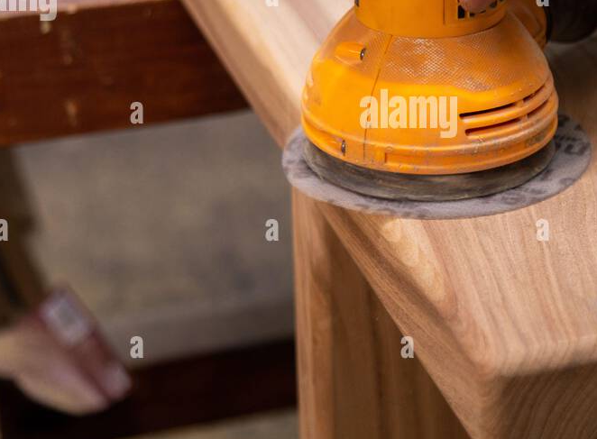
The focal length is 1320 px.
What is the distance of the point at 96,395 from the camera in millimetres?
1714

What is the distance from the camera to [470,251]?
70cm

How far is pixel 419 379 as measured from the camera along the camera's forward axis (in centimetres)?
98

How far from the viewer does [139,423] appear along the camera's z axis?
5.60ft

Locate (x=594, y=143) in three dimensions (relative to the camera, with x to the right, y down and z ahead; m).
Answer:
(0.18, -0.05, 0.81)

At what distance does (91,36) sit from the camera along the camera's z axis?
1.12 metres

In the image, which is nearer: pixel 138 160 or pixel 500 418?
pixel 500 418

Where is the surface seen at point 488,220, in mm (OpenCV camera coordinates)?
(105, 1, 729)

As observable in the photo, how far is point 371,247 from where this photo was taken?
74 centimetres

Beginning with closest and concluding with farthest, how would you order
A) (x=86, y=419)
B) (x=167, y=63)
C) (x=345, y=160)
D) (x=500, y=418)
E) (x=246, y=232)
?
(x=500, y=418)
(x=345, y=160)
(x=167, y=63)
(x=86, y=419)
(x=246, y=232)

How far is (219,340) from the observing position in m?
1.72

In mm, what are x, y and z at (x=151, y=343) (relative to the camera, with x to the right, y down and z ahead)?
(-187, 158, 1716)

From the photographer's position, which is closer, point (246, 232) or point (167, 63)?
point (167, 63)

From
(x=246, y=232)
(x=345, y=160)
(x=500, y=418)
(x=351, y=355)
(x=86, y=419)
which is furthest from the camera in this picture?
(x=246, y=232)

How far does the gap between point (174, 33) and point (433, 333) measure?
56 cm

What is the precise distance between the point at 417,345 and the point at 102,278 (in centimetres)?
180

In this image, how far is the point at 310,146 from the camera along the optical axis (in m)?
0.80

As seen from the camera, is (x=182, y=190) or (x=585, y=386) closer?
(x=585, y=386)

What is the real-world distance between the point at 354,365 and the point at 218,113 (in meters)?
0.35

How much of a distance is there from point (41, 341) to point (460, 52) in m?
1.16

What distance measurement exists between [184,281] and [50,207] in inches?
15.5

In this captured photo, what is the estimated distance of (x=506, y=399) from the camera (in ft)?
2.03

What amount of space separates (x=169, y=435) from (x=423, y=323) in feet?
4.65
